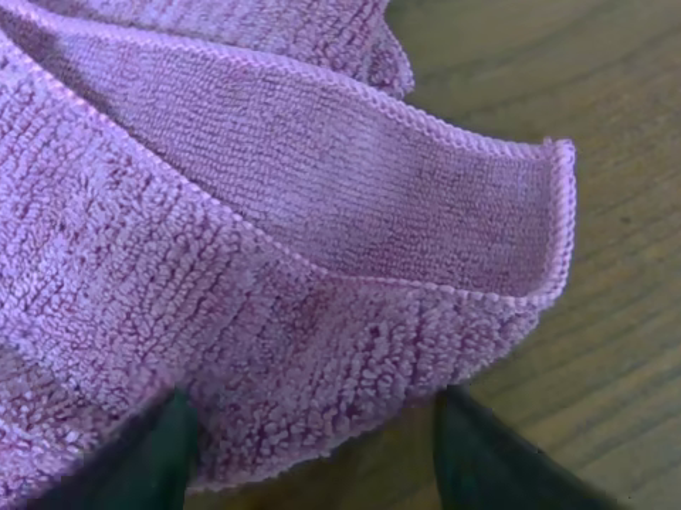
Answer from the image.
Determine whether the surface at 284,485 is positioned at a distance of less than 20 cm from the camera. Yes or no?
Yes.

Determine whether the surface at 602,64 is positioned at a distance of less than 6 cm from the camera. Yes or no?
No.

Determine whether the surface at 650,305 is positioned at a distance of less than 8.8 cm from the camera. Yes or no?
No.

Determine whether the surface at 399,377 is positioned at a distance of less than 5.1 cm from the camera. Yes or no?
No.

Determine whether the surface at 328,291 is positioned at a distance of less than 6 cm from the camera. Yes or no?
No.

